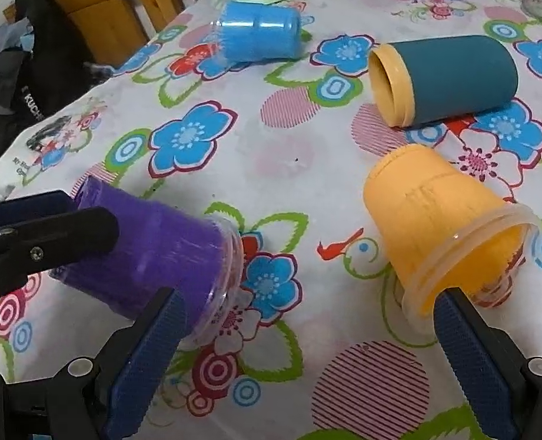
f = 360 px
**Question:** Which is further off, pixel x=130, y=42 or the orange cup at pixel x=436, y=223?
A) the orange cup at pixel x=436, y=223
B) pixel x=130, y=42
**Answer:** B) pixel x=130, y=42

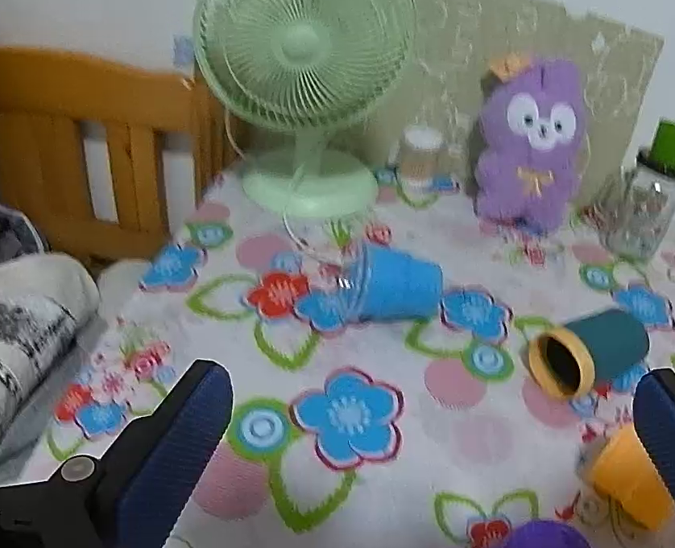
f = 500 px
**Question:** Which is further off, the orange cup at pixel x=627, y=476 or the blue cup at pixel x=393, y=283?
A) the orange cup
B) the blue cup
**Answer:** B) the blue cup

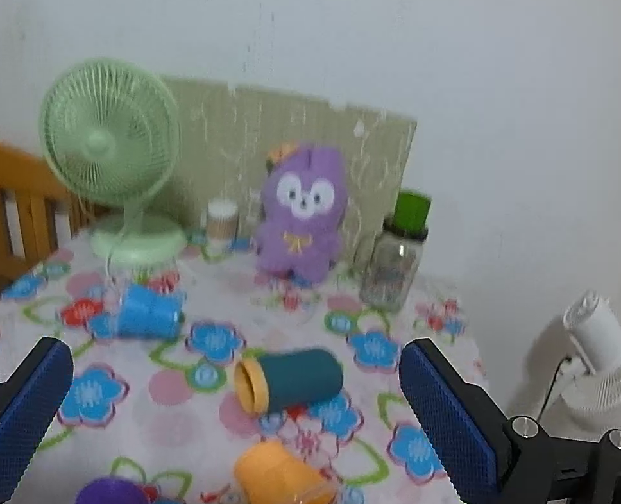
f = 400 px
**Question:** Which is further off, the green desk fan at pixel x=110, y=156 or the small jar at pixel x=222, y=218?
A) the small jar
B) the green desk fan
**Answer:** A) the small jar

